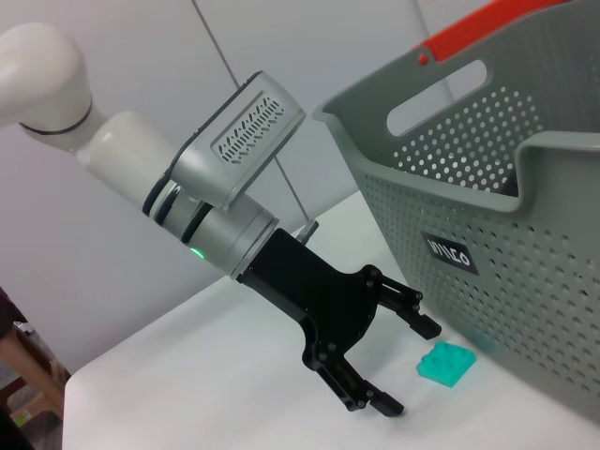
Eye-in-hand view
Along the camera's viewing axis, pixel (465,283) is 36.0 centimeters out.
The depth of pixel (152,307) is 76.4 centimeters.
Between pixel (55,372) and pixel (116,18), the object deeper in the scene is pixel (55,372).
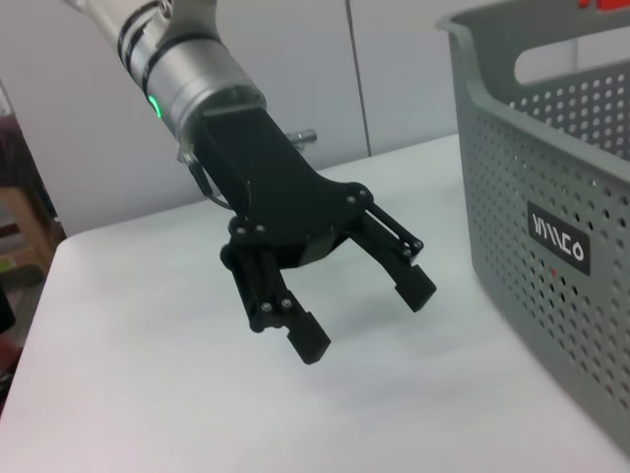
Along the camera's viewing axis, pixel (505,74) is 43.4 centimeters out.
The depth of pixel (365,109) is 71.8 centimeters.
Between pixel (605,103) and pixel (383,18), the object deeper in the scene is pixel (383,18).
